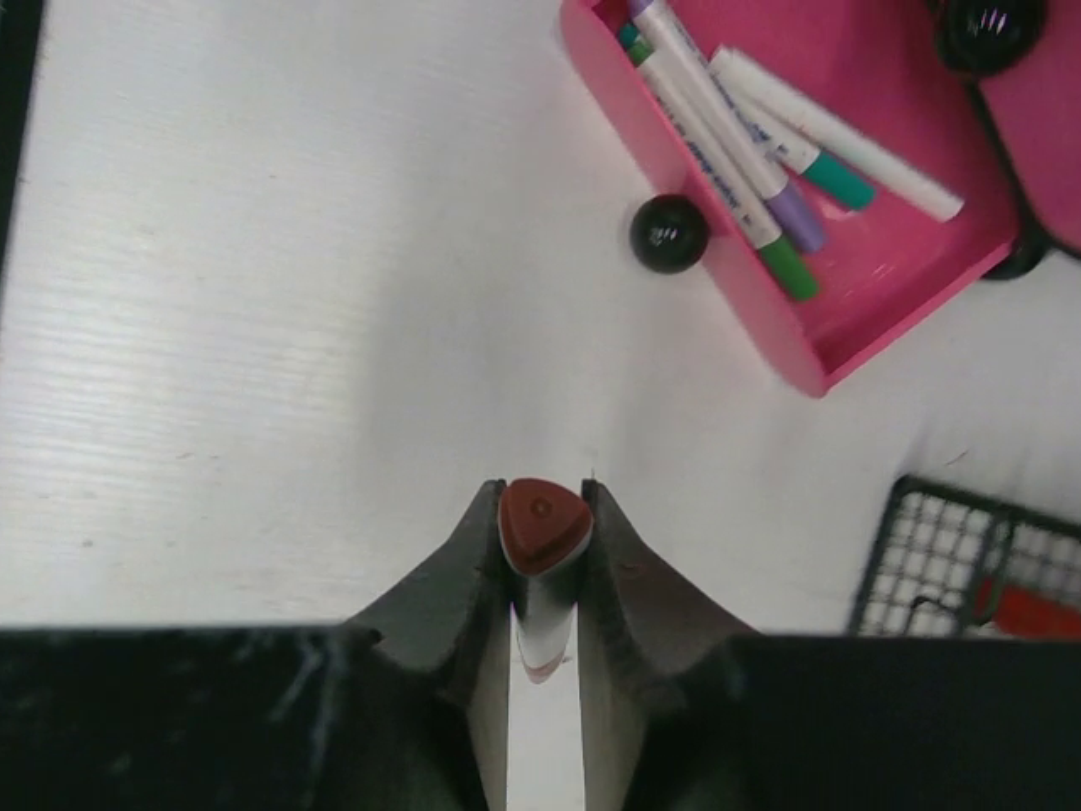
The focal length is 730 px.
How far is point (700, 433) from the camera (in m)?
0.32
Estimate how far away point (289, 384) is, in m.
0.28
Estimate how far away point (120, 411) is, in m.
0.27
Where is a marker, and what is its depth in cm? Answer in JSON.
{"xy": [738, 71], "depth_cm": 28.1}
